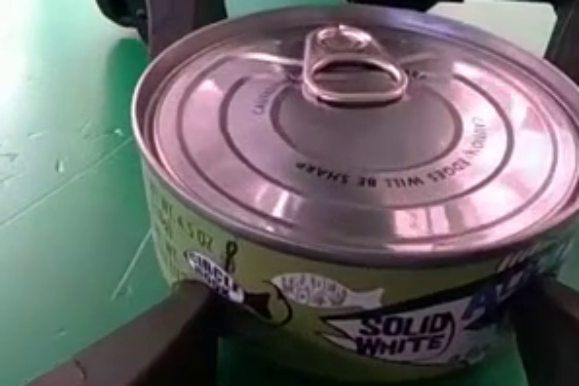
Q1. Hey, how wide's the silver can seen at x=375, y=147? [centimetres] Round it. Don't use digits.
A1. seven centimetres

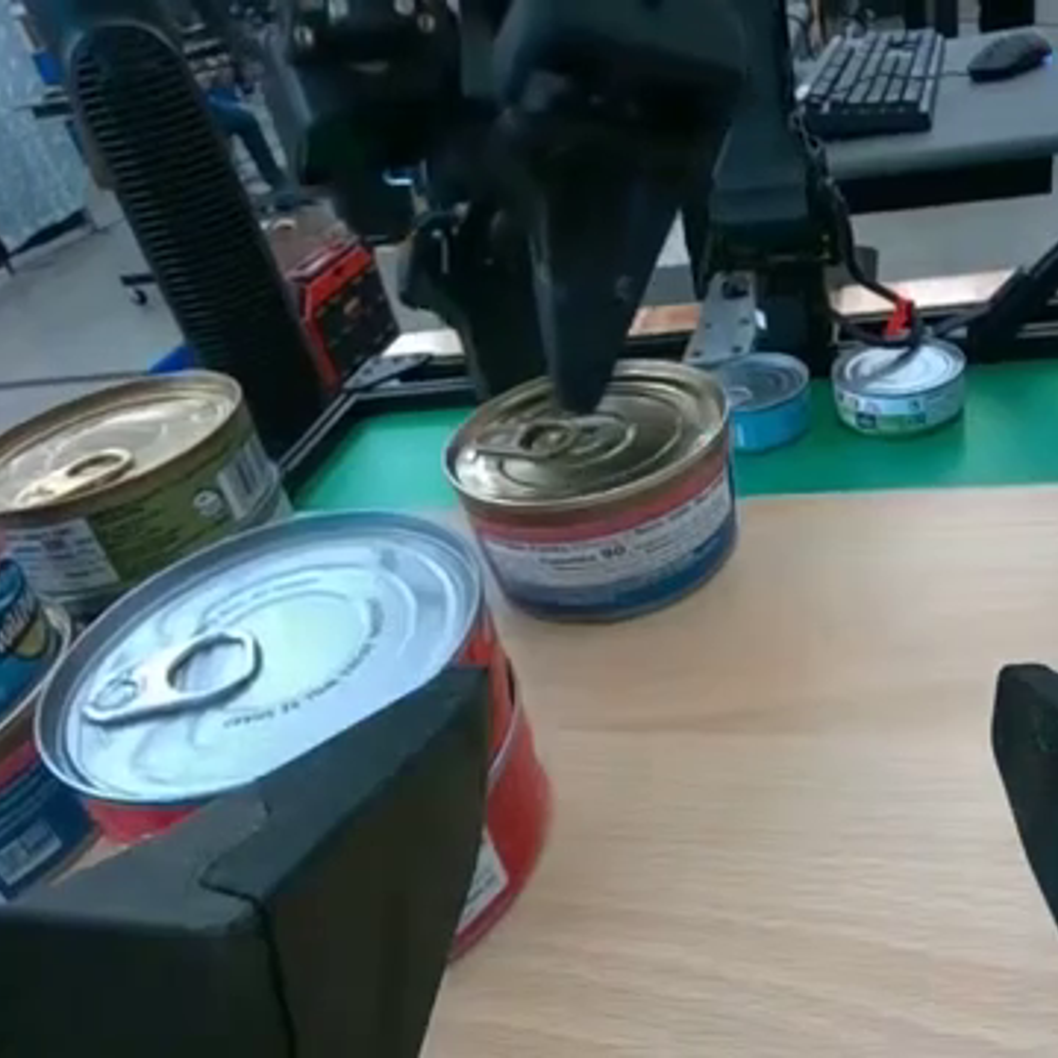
Q2. Hey, how wide's the silver-topped can seen at x=897, y=383? [centimetres] Round it. Don't use digits.
A2. eight centimetres

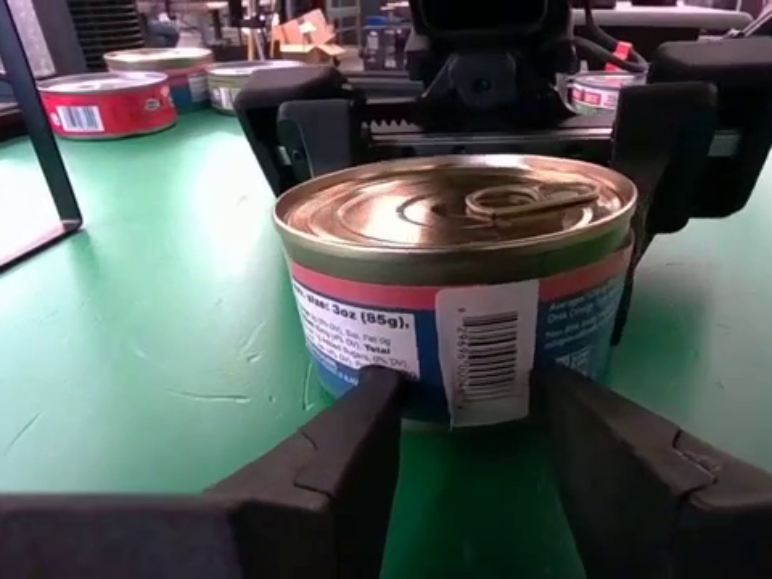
Q3. Hey, how wide's the gold-topped can seen at x=459, y=251? [centimetres] Round it. Don't use digits.
A3. seven centimetres

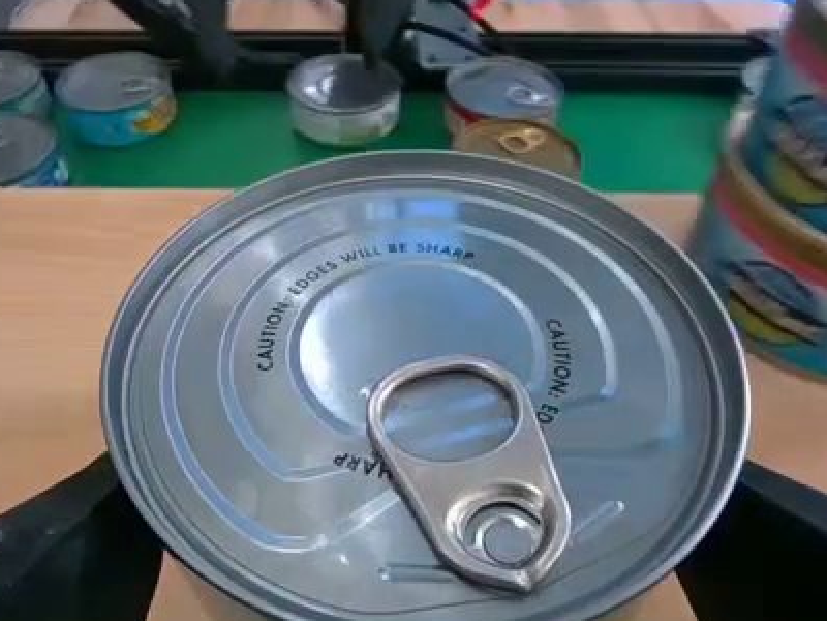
Q4. Hey, how wide's the pull-tab seen at x=486, y=501? [centimetres] Round it. Don't use digits.
A4. two centimetres

